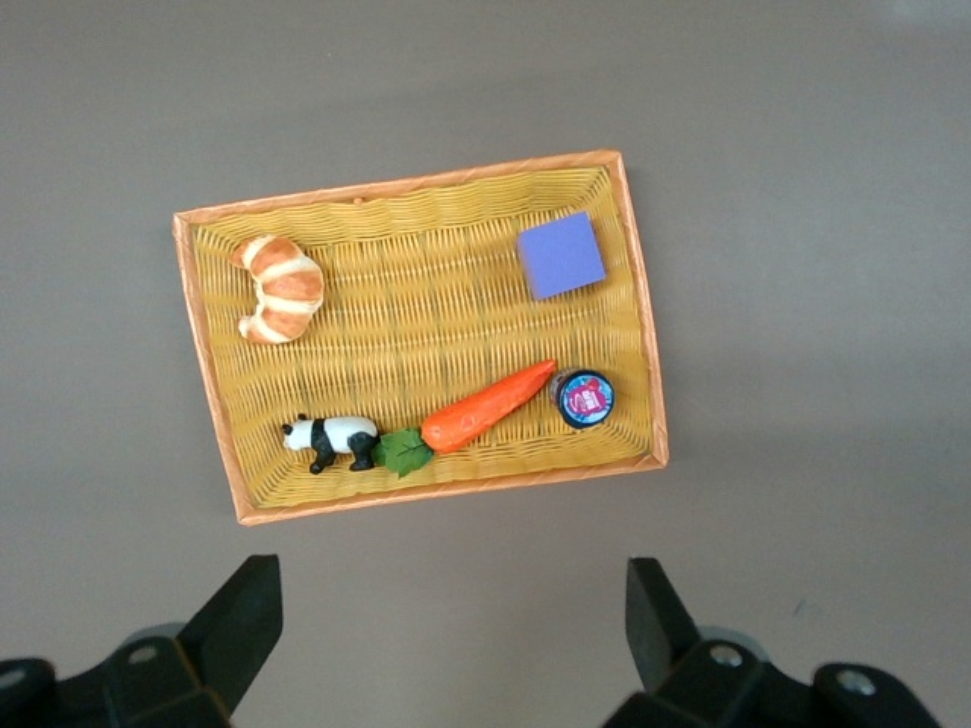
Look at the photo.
After spinning the image a full circle, would the croissant lie right or left of centre?
(a) left
(b) right
Answer: (a) left
Taking x to grow rightward, would the offset dx = x_centre - x_object for the croissant be positive or negative?
(a) positive
(b) negative
Answer: (a) positive
